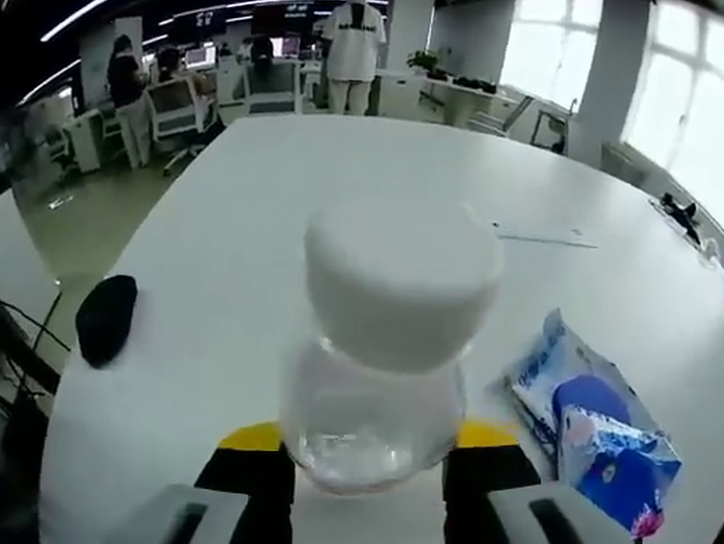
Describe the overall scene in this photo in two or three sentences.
A gripper with black and yellow fingertips holds a clear container with a white lid above a large white table. A crumpled blue and white packet and a small black object also lie on the table. Behind it is an office with people, desks, chairs and bright windows.
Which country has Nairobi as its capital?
Kenya
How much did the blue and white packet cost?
The photo can't tell.
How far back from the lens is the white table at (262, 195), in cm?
40.1 cm.
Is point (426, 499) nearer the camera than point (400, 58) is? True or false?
True.
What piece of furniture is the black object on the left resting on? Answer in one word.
Table
